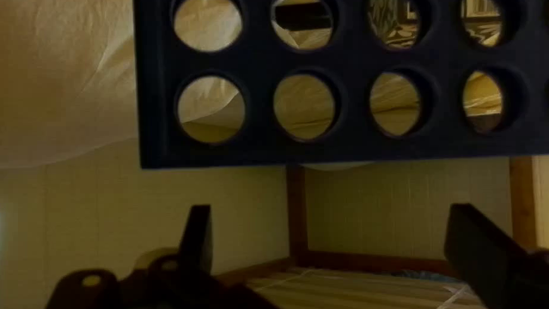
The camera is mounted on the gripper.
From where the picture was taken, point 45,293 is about 4.0 feet away.
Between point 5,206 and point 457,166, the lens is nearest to point 5,206.
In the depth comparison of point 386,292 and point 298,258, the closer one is point 386,292.
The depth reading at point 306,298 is 5.5 feet.
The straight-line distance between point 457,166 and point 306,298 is 2.9 feet.
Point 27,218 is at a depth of 3.9 feet.
